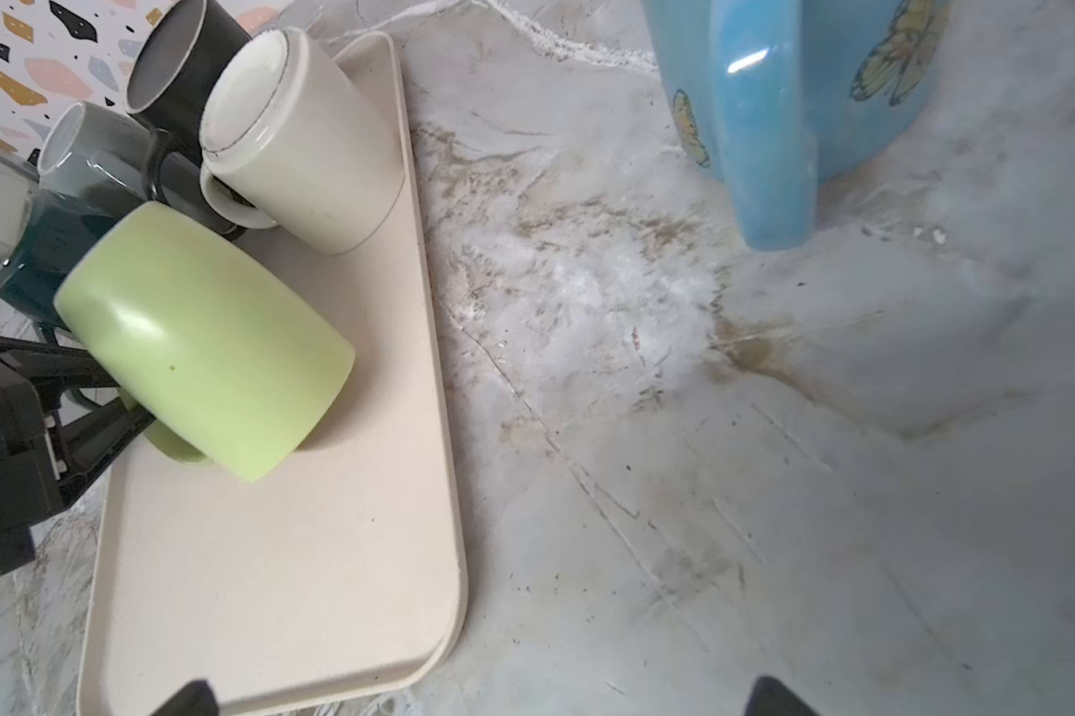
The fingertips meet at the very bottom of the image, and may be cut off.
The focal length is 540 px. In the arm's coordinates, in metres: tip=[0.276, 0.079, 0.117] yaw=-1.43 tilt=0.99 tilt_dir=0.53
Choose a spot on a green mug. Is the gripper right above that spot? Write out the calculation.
Green mug: at (208, 344)
Spot straight below the gripper: (645, 687)
Offset right in the image ≈ -0.150 m
Offset up in the image ≈ 0.122 m
Image right, in the arm's axes = (cos(yaw), sin(yaw)) = (cos(-1.43), sin(-1.43)) = (0.140, -0.990)
Image up, in the arm's axes = (-sin(yaw), cos(yaw)) = (0.990, 0.140)
Move = offset right × image right + offset up × image up = -0.150 × (0.140, -0.990) + 0.122 × (0.990, 0.140) = (0.100, 0.166) m
Goal = tip + move = (0.276, 0.079) + (0.100, 0.166) = (0.376, 0.245) m
Distance to move = √(0.100² + 0.166²) = 0.194 m
Lined up (within 0.02 m)? 0.194 ≥ 0.02, so no
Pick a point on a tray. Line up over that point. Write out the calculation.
Tray: at (292, 591)
Spot straight below the gripper: (645, 687)
Offset right in the image ≈ -0.170 m
Offset up in the image ≈ 0.036 m
Image right, in the arm's axes = (cos(yaw), sin(yaw)) = (cos(-1.43), sin(-1.43)) = (0.140, -0.990)
Image up, in the arm's axes = (-sin(yaw), cos(yaw)) = (0.990, 0.140)
Move = offset right × image right + offset up × image up = -0.170 × (0.140, -0.990) + 0.036 × (0.990, 0.140) = (0.012, 0.173) m
Goal = tip + move = (0.276, 0.079) + (0.012, 0.173) = (0.288, 0.252) m
Distance to move = √(0.012² + 0.173²) = 0.173 m
Lined up to begin with (within 0.02 m)? 0.173 ≥ 0.02, so no
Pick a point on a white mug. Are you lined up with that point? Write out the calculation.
White mug: at (300, 144)
Spot straight below the gripper: (645, 687)
Offset right in the image ≈ -0.122 m
Offset up in the image ≈ 0.223 m
Image right, in the arm's axes = (cos(yaw), sin(yaw)) = (cos(-1.43), sin(-1.43)) = (0.140, -0.990)
Image up, in the arm's axes = (-sin(yaw), cos(yaw)) = (0.990, 0.140)
Move = offset right × image right + offset up × image up = -0.122 × (0.140, -0.990) + 0.223 × (0.990, 0.140) = (0.204, 0.152) m
Goal = tip + move = (0.276, 0.079) + (0.204, 0.152) = (0.480, 0.231) m
Distance to move = √(0.204² + 0.152²) = 0.254 m
Lined up (within 0.02 m)? 0.254 ≥ 0.02, so no
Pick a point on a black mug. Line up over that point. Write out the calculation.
Black mug: at (176, 53)
Spot straight below the gripper: (645, 687)
Offset right in the image ≈ -0.196 m
Offset up in the image ≈ 0.294 m
Image right, in the arm's axes = (cos(yaw), sin(yaw)) = (cos(-1.43), sin(-1.43)) = (0.140, -0.990)
Image up, in the arm's axes = (-sin(yaw), cos(yaw)) = (0.990, 0.140)
Move = offset right × image right + offset up × image up = -0.196 × (0.140, -0.990) + 0.294 × (0.990, 0.140) = (0.264, 0.235) m
Goal = tip + move = (0.276, 0.079) + (0.264, 0.235) = (0.540, 0.314) m
Distance to move = √(0.264² + 0.235²) = 0.353 m
Lined up to begin with (within 0.02 m)? 0.353 ≥ 0.02, so no
